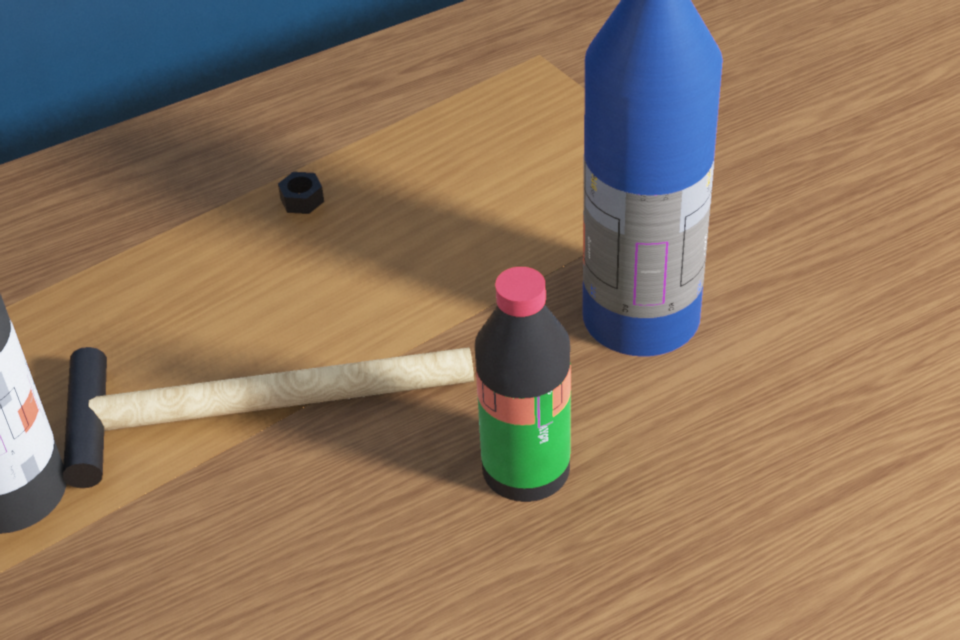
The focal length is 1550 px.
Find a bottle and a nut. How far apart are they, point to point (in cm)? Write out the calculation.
Bottle: at (523, 391), depth ≈ 96.1 cm
Nut: at (295, 194), depth ≈ 124.6 cm
Offset across the image ≈ 22.8 cm
Depth offset = 124.6 - 96.1 = 28.5 cm
Total distance = √(offset across the image² + depth offset²) = √(22.8² + 28.5²) = 36.5 cm
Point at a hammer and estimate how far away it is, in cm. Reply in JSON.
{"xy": [229, 397], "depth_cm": 108.8}
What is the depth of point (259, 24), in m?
1.700
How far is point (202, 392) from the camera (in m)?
1.088
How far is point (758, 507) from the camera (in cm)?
102.9
